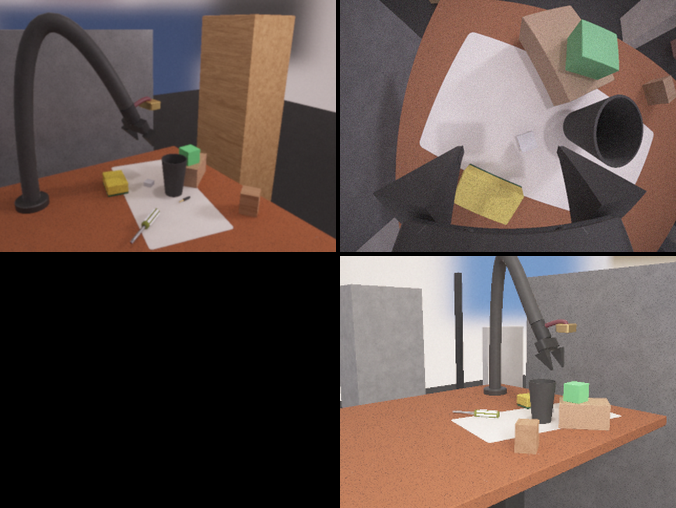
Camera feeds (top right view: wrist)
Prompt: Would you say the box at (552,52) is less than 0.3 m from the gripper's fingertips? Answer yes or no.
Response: Yes.

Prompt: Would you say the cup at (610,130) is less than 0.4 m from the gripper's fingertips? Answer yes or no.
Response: Yes.

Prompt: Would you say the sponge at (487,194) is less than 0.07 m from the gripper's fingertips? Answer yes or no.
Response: No.

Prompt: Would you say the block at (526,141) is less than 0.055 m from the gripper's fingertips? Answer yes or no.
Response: No.

